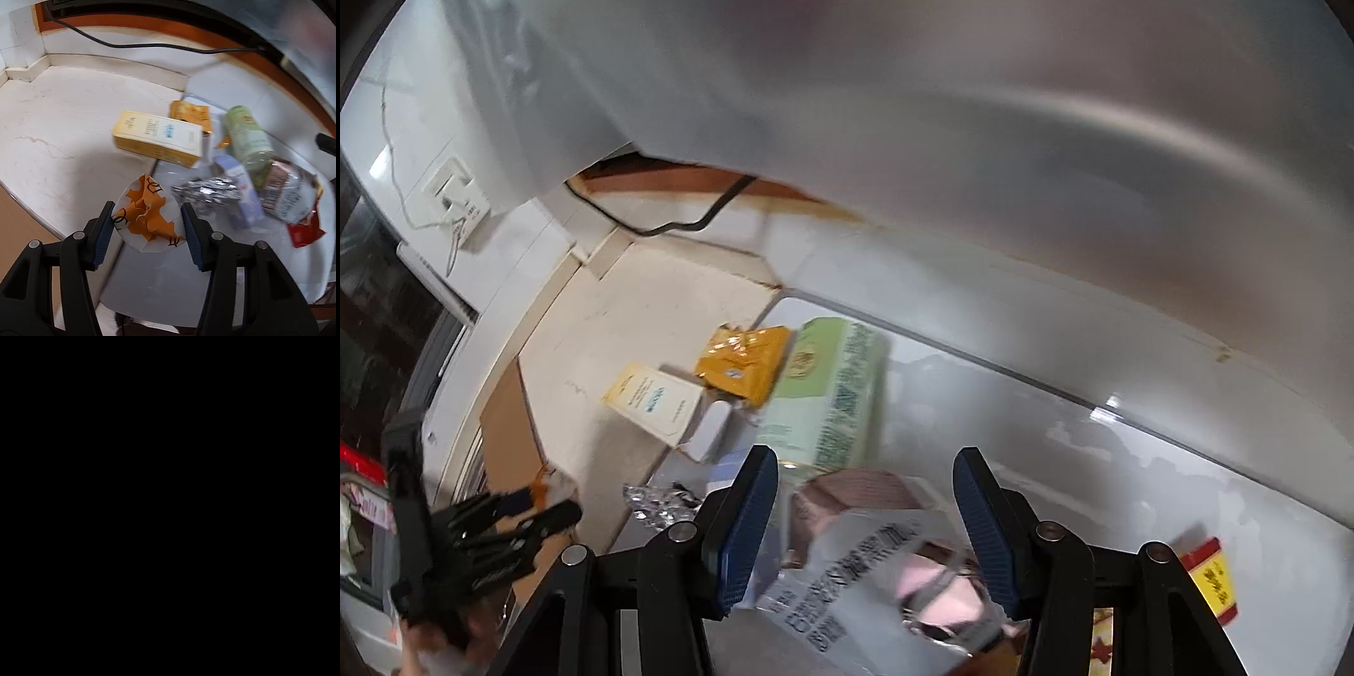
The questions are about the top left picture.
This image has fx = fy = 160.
Query: Hey, which is nearer the camera, the crumpled orange-and-white paper wrapper near <148, 220> or the green package near <246, 135>?
Result: Comparing the crumpled orange-and-white paper wrapper near <148, 220> with the green package near <246, 135>, the nearer to the camera is the crumpled orange-and-white paper wrapper.
Query: Can you measure the pale blue carton near <244, 191> to the spot at <94, 187>?
Result: The 3D distance between the pale blue carton near <244, 191> and the spot at <94, 187> comes to 20.0 centimeters.
Query: How far is the crumpled orange-and-white paper wrapper near <148, 220> away from the yellow box near <158, 139>?
Result: The 3D distance between the crumpled orange-and-white paper wrapper near <148, 220> and the yellow box near <158, 139> comes to 12.1 centimeters.
Query: If I'm looking through this camera, how far away is the yellow box near <158, 139>?
Result: Measured from the camera, the yellow box near <158, 139> is 19.5 centimeters away.
Query: What distance separates the pale blue carton near <244, 191> from the camera?
Result: The distance from the camera to the pale blue carton near <244, 191> is 19.7 centimeters.
